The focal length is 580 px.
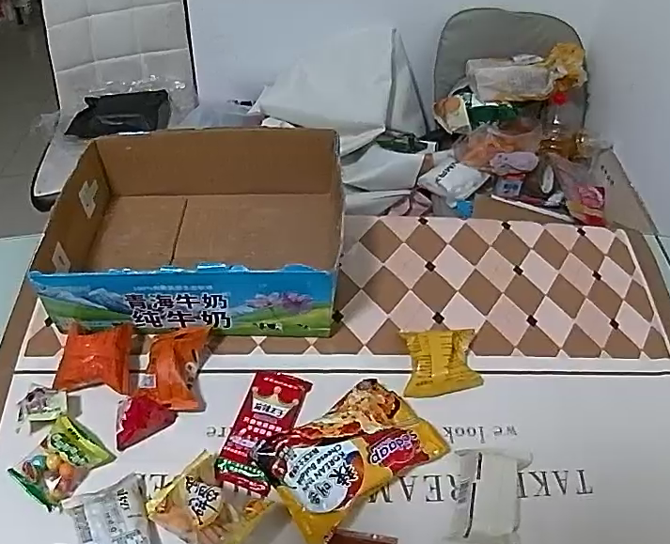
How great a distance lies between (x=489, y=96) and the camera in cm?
123.9

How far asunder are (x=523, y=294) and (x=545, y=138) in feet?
2.285

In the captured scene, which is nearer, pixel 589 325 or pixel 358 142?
pixel 589 325

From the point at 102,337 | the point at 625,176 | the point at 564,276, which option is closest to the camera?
the point at 102,337

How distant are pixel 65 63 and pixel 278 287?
124.8 centimetres

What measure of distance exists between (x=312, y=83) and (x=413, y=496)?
40.68 inches

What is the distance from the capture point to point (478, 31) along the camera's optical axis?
1.286 meters

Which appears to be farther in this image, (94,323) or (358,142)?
(358,142)

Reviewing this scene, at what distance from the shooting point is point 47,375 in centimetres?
60.9

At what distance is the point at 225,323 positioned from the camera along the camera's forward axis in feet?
2.084

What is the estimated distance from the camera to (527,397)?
615mm

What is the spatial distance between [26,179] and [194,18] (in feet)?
3.653

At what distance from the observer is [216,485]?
20.66 inches

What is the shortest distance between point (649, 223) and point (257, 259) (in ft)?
2.746

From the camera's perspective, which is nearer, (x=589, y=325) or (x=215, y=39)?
(x=589, y=325)

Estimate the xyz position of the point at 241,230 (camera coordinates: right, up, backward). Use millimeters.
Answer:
(-123, 56, -762)

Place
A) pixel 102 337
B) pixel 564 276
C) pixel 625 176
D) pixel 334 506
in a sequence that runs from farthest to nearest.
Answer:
pixel 625 176 → pixel 564 276 → pixel 102 337 → pixel 334 506

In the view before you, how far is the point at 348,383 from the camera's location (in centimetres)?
61.9

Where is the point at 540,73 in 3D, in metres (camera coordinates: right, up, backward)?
(0.453, 0.463, -1.205)

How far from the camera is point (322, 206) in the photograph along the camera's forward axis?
2.622 ft

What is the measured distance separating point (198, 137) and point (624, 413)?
631mm

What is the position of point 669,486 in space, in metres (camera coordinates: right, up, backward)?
(0.379, -0.223, -0.543)

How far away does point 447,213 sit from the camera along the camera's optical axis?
1247 millimetres
